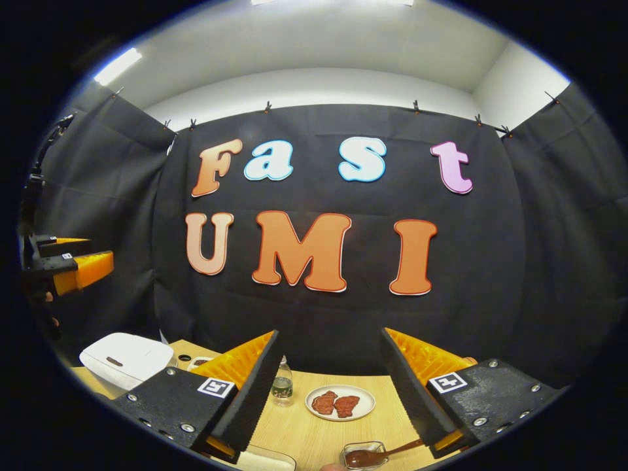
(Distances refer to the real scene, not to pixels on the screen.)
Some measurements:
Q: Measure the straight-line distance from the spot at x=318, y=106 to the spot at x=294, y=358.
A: 1371 millimetres
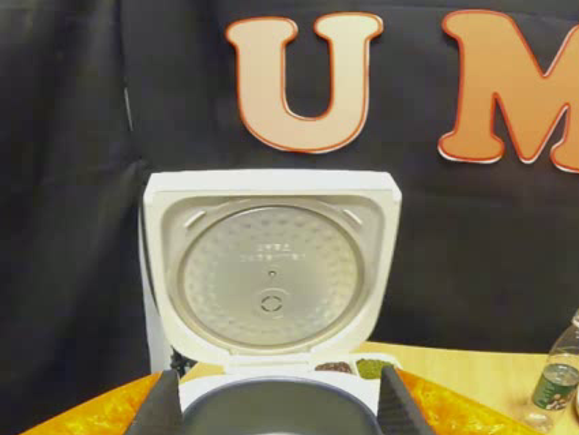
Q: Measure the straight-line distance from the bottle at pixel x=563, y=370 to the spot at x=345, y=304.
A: 313 millimetres
